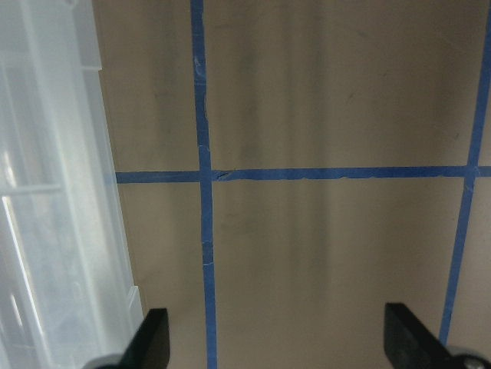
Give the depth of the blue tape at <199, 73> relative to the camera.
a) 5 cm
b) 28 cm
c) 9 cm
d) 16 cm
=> b
